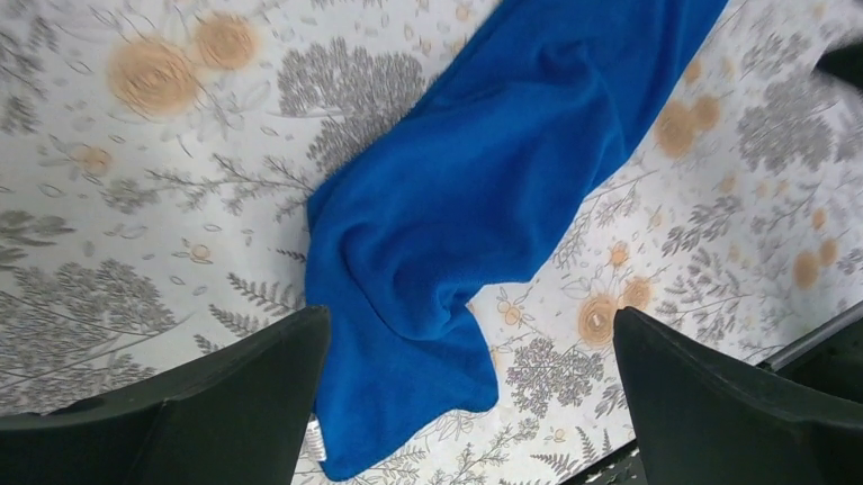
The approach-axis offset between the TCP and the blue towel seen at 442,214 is 13.7 centimeters.
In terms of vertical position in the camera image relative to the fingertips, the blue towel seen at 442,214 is further up.
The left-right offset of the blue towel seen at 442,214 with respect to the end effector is 2.1 centimeters to the left.
